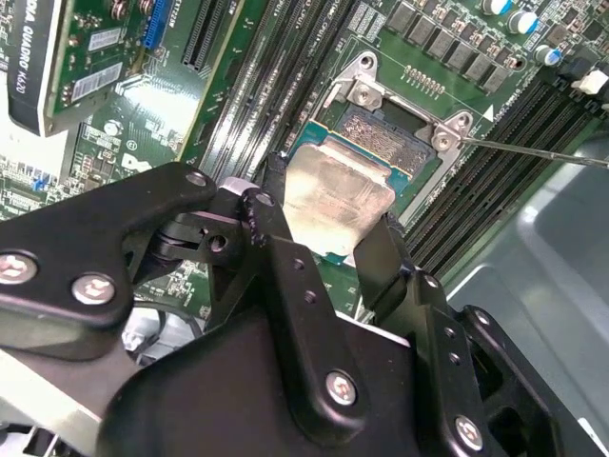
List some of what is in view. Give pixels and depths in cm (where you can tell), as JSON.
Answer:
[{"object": "cpu", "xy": [338, 195], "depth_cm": 14.4}, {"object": "thin locking lever", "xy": [533, 151]}]

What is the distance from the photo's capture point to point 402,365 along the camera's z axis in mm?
85

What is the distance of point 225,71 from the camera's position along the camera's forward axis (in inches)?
5.81

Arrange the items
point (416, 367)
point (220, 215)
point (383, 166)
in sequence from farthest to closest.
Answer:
point (383, 166) > point (220, 215) > point (416, 367)

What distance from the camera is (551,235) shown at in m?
0.19

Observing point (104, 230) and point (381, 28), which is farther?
point (381, 28)

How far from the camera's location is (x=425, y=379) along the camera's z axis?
0.257 feet

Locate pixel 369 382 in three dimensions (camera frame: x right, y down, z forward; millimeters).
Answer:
(13, 31, 75)

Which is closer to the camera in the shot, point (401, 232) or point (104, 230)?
point (104, 230)

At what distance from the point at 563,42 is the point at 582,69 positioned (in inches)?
0.71

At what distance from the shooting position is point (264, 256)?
88mm

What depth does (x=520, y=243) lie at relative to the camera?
204 mm

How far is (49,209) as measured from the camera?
0.07m

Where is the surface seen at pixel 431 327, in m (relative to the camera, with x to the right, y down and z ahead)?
(0.032, 0.025, 0.093)

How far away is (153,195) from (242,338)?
0.04 metres

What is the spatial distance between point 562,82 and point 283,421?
177mm

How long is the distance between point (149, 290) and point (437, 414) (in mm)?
212

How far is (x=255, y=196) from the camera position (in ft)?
0.38
